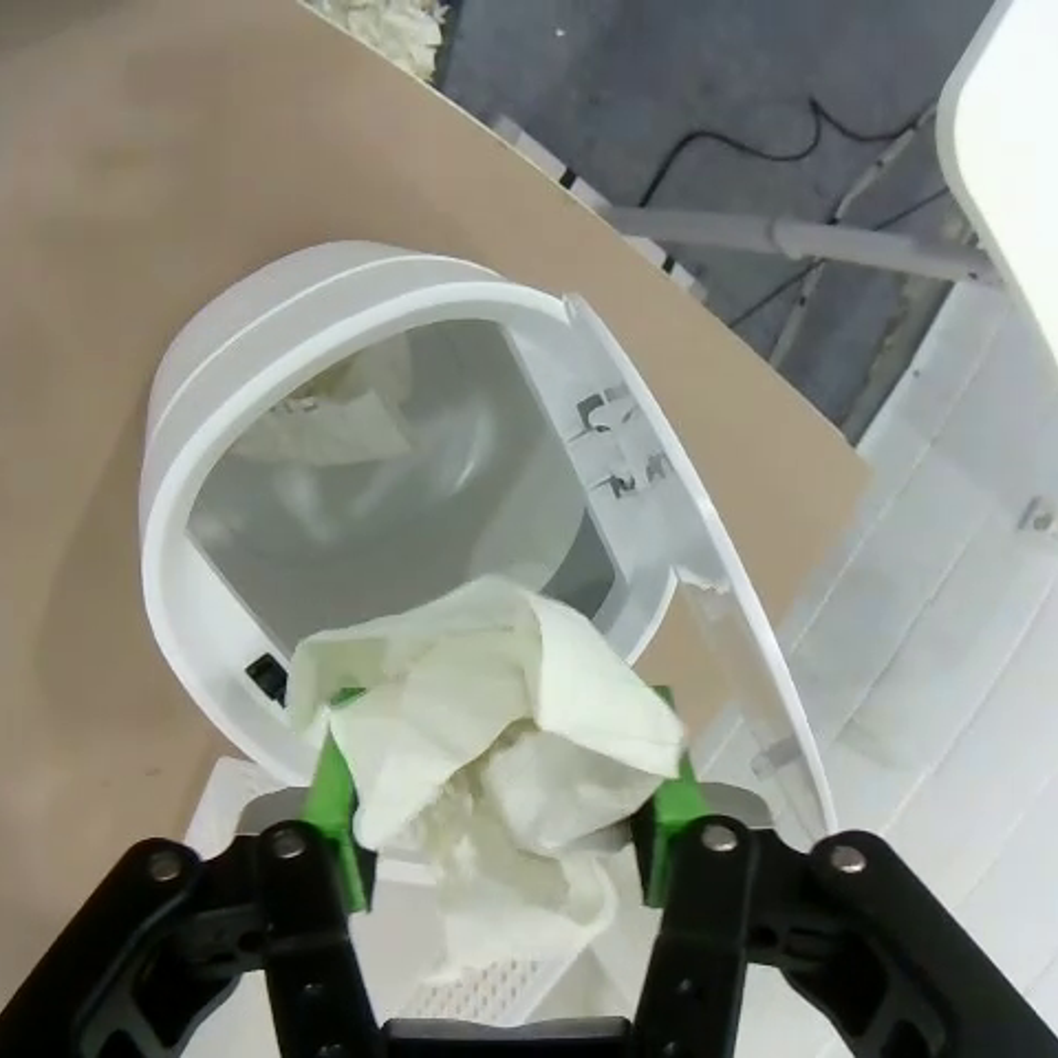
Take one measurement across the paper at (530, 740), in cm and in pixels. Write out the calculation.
True size ~ 4.8 cm
Edges: (360, 843), (636, 677)
Size in pixels = sqrt((636 - 360)**2 + (843 - 677)**2) = 322 px
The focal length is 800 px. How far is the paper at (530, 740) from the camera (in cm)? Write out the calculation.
Depth = focal length * true size / size in pixels = 800 * 4.8 / 322 = 11.9 cm
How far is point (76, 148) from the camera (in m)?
0.21
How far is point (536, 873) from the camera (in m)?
0.12
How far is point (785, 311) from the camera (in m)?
1.52
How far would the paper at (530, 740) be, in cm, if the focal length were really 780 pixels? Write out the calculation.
Depth = focal length * true size / size in pixels = 780 * 4.8 / 322 = 11.6 cm
